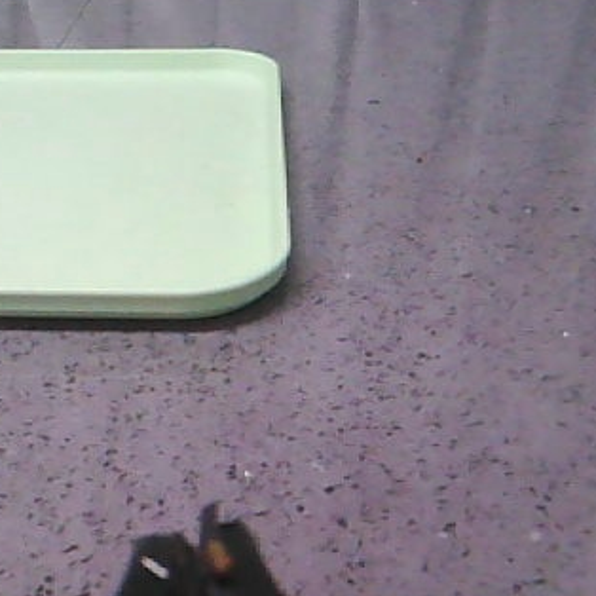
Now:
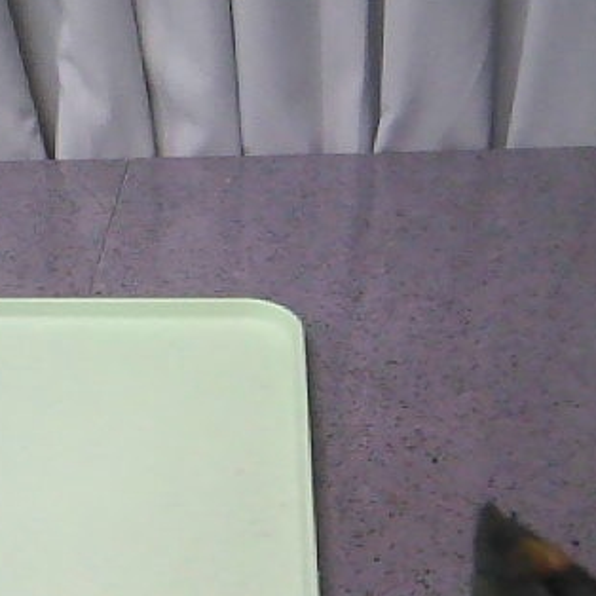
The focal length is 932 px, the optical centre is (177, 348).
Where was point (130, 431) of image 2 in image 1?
[85, 142]
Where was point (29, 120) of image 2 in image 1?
out of view
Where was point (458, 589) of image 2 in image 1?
[445, 240]
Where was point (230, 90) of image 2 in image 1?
out of view
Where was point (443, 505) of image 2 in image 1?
[429, 188]
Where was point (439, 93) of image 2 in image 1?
out of view
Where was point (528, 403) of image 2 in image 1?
[521, 124]
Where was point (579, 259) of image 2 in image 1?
[573, 39]
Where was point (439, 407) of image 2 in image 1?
[425, 127]
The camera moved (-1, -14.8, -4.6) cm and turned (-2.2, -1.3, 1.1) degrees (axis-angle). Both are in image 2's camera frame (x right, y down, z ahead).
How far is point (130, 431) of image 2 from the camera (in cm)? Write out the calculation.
In image 1: (85, 142)
Lens distortion: small
Without the rotation = (85, 142) rotated by (2.2, 1.3, -1.1) degrees = (101, 106)
Parallax in y = 106 - 431 = -325 px
Pixels from centre = 106 - 348 = -242 px
Depth = (focal length × move down - pixels from centre × move ahead) / parallax = (932 × (-14.8) - (-242) × (-4.6)) / (-325) = (-13793.6 - 1113.2) / (-325) = -14906.8 / (-325) = 45.9 cm
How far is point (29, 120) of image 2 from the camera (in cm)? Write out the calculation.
In image 1: out of view, so can't triangulate
Estimated depth ≈ 75.2 cm
